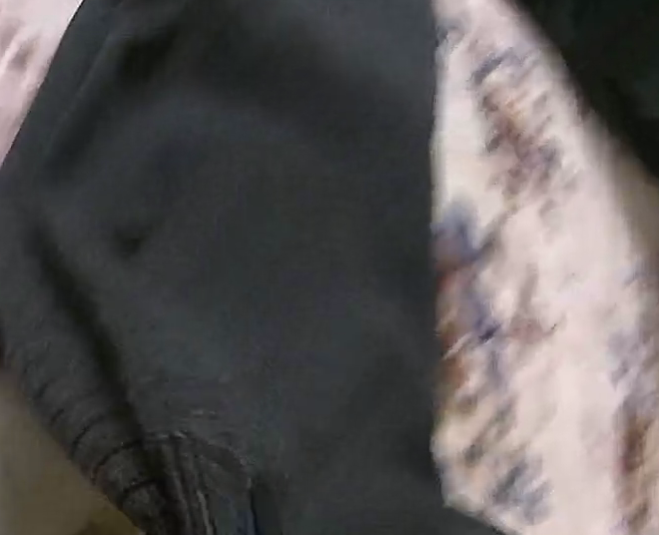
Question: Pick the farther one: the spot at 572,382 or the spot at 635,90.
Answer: The spot at 635,90

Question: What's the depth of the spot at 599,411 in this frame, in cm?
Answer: 54.3 cm

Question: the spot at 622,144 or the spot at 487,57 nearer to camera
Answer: The spot at 487,57

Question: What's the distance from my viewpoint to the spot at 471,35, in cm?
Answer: 56.1 cm

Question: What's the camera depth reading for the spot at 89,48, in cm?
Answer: 25.5 cm

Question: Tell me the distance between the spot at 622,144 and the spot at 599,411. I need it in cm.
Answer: 46.0 cm

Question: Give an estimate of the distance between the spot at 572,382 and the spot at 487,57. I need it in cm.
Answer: 31.4 cm

